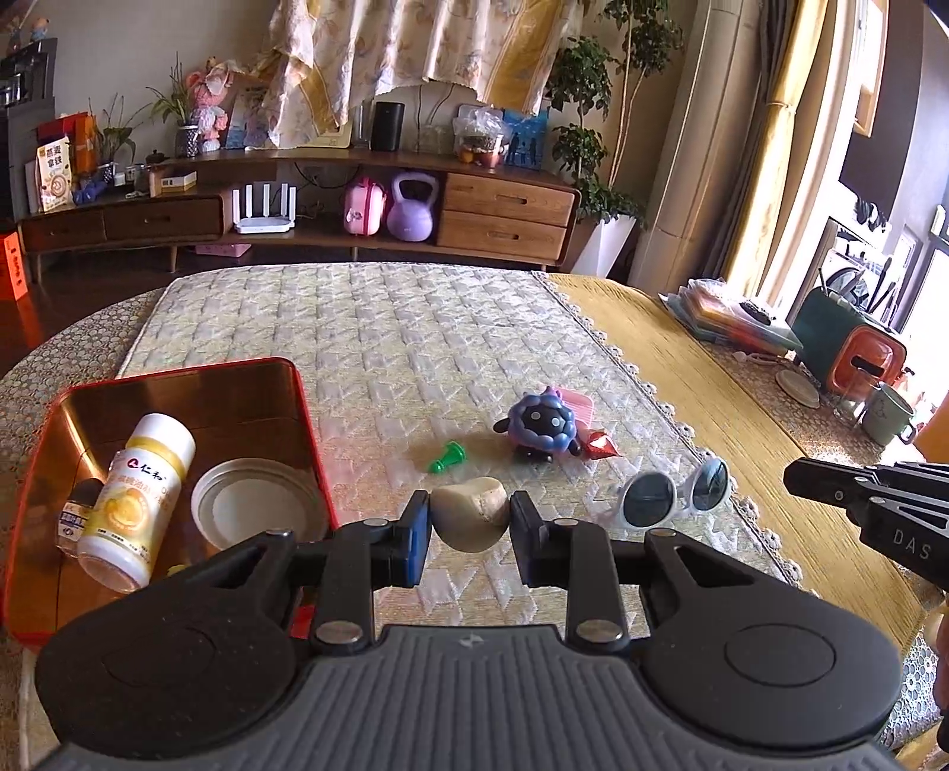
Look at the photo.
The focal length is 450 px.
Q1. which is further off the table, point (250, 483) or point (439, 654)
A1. point (439, 654)

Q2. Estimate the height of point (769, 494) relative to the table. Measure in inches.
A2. 0.0

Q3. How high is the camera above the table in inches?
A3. 9.0

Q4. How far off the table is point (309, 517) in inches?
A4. 1.3

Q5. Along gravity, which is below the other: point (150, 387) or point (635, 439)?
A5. point (635, 439)

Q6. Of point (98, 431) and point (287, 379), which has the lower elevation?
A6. point (98, 431)

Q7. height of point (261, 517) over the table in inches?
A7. 1.5

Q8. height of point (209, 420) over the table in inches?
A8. 0.7

